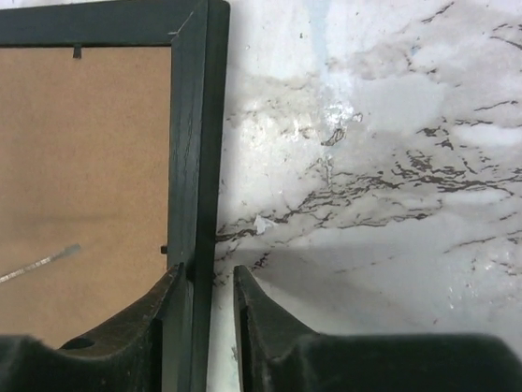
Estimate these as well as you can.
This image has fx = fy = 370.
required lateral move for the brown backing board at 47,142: left
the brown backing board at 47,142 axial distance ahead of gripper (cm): 7.4
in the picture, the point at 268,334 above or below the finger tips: below
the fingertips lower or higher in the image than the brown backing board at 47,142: lower
